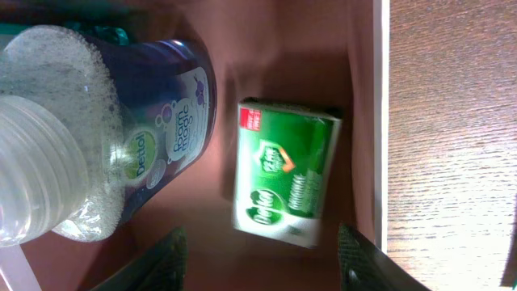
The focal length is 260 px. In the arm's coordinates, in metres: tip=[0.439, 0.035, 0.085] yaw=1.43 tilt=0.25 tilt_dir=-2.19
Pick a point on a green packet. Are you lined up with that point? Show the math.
Green packet: pixel (287, 132)
Where the gripper would land: (278, 178)
Gap right in the picture ≈ 0.004 m
Gap up in the picture ≈ 0.026 m
Picture right, in the arm's axes = (cos(yaw), sin(yaw)) = (cos(1.43), sin(1.43)) = (0.140, 0.990)
Picture up, in the arm's axes = (-sin(yaw), cos(yaw)) = (-0.990, 0.140)
Move = gap right * picture right + gap up * picture up = 0.004 * (0.140, 0.990) + 0.026 * (-0.990, 0.140) = (-0.025, 0.008) m
Target = tip + move = (0.439, 0.035) + (-0.025, 0.008) = (0.414, 0.043) m
Length of the move = sqrt((-0.025)^2 + 0.008^2) = 0.026 m
Lined up (within 0.02 m)? 0.026 >= 0.02, so no
